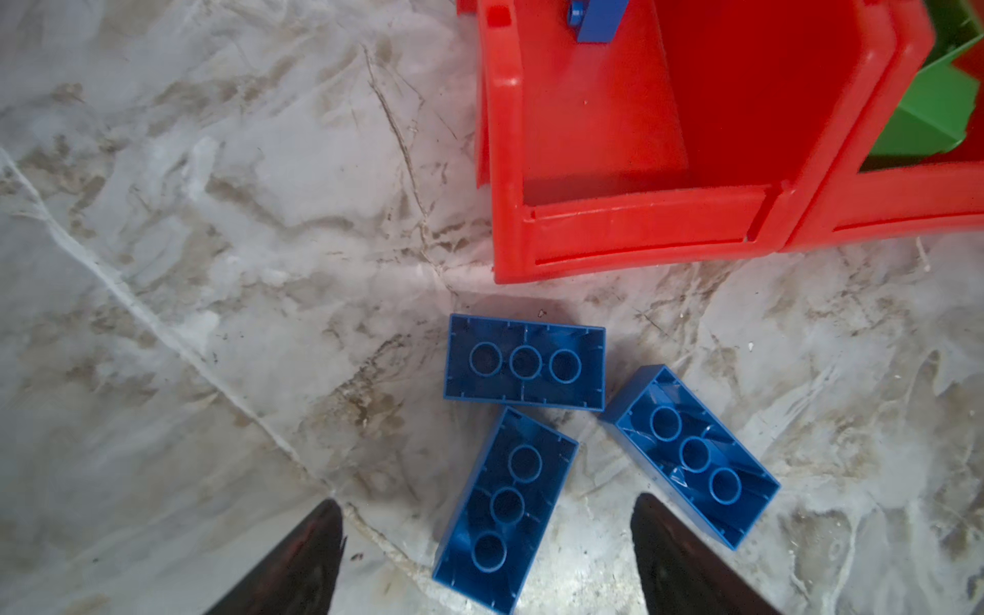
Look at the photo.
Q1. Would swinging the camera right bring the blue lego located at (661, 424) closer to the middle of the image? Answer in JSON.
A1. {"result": "yes"}

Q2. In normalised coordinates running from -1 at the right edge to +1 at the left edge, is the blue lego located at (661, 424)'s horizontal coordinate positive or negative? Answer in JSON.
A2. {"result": "negative"}

